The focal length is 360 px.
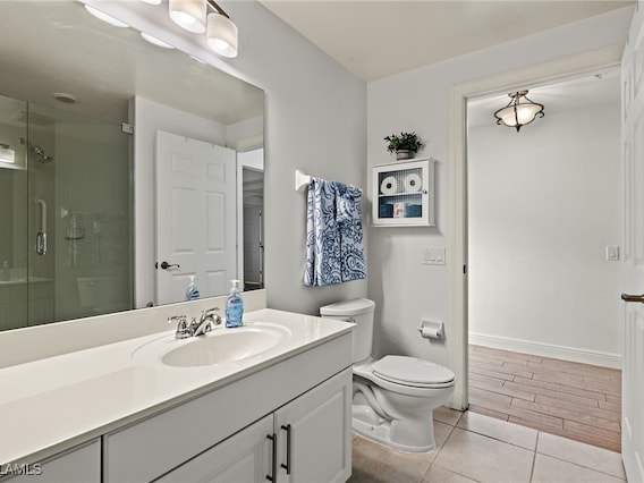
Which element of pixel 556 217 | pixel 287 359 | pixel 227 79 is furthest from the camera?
pixel 556 217

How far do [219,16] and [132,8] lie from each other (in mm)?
316

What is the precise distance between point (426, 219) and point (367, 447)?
1409 millimetres

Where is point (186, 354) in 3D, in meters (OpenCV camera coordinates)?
(-0.47, 0.39, 1.25)

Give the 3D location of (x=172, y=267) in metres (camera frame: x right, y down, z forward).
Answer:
(-0.61, 0.10, 1.47)

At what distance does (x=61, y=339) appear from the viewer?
114cm

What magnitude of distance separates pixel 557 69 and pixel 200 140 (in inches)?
79.1

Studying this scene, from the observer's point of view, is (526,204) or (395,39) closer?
(395,39)

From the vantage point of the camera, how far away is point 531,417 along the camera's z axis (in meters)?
2.24

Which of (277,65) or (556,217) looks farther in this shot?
(556,217)

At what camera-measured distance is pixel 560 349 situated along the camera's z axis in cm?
327

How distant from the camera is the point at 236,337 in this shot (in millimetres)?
1410

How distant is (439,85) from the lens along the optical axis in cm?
243

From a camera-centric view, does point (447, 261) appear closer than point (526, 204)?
Yes

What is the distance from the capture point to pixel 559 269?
3277 millimetres

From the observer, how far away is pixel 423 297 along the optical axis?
8.20 ft

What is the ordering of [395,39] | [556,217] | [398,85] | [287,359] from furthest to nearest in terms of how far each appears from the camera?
1. [556,217]
2. [398,85]
3. [395,39]
4. [287,359]

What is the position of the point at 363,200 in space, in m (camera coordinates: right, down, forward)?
(0.31, -0.31, 2.70)

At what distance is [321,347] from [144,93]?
1.19m

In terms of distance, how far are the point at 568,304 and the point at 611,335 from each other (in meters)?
0.38

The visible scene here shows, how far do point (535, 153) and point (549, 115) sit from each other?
0.35m

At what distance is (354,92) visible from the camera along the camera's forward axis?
2609mm

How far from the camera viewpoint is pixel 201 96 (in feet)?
5.27
